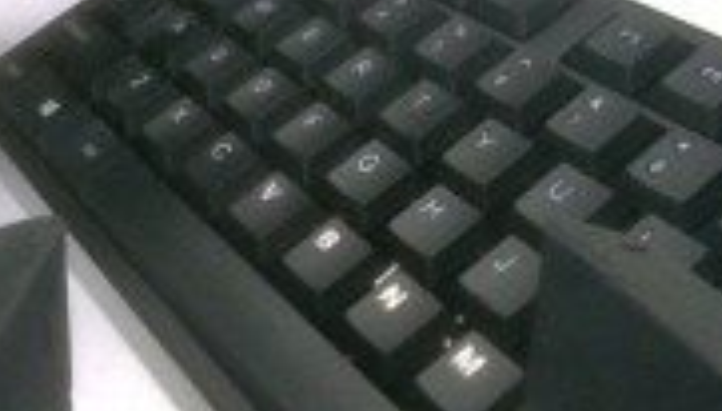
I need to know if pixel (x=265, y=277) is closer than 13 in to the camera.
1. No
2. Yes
2
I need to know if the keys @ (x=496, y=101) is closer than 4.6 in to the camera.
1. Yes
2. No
2
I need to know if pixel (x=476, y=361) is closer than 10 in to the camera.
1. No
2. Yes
2
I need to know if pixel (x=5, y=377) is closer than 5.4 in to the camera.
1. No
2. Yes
2
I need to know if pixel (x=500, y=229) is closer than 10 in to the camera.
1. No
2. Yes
2
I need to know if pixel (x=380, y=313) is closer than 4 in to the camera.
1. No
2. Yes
1
